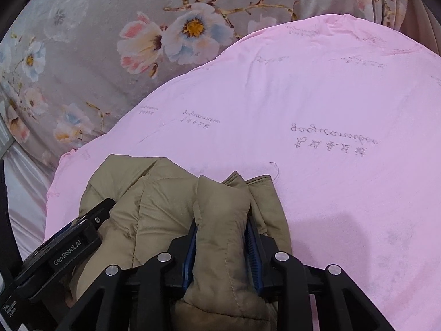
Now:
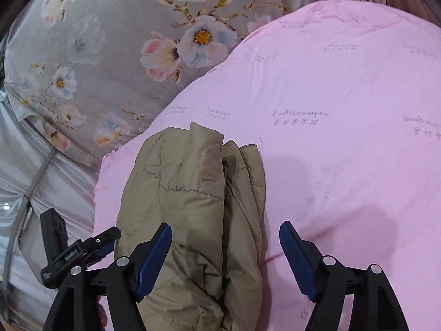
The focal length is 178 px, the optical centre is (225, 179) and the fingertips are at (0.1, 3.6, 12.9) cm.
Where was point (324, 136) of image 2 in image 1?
[377, 175]
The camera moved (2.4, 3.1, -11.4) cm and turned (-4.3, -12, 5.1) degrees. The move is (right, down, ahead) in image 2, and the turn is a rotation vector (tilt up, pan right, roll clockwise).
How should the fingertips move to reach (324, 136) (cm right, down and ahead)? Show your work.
Same point in image 1: (377, 175)
Lens distortion: too large to triangulate
Estimated depth ~ 19.2 cm
Right of the camera ~ 12.2 cm
Down from the camera ~ -5.3 cm
From the fingertips = (right, down, depth) - fingertips = (12.2, -5.3, 19.2) - (0.1, 3.6, 12.9) = (12.1, -8.9, 6.3) cm
Would closing now pinch that exact spot? no
